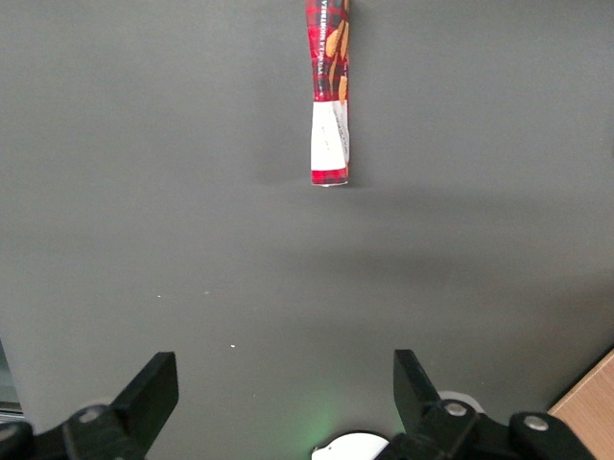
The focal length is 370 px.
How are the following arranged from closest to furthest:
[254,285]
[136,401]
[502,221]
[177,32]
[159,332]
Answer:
[136,401] → [177,32] → [502,221] → [254,285] → [159,332]

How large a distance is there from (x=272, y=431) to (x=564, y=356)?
0.521 m

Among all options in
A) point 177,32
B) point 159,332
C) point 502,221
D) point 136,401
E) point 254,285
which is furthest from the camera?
point 159,332

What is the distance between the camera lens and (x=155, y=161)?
0.532 metres

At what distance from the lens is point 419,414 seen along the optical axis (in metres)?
0.114

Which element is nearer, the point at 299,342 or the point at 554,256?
the point at 554,256

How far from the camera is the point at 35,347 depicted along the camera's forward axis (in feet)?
2.192

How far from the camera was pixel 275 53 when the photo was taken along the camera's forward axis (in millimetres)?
472

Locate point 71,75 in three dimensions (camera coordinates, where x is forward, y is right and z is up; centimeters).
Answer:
(49.9, -32.1, 21.6)

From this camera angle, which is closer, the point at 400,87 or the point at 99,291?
the point at 400,87

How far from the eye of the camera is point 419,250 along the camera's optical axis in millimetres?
551

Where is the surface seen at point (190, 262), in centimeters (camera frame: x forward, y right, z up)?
(58.5, -18.8, -4.3)

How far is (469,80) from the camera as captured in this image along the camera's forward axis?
0.466 m

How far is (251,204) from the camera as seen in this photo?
0.544 m

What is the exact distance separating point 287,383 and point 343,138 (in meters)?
0.445

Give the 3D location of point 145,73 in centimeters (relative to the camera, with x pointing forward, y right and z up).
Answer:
(49.1, -21.8, 21.5)

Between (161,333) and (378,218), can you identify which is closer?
(378,218)

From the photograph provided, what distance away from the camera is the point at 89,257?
23.44 inches

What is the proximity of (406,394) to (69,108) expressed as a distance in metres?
0.581

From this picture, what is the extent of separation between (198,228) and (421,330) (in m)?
0.387

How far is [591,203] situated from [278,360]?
0.528 m

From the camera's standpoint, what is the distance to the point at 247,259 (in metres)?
0.576

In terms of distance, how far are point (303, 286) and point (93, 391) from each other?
0.466 meters
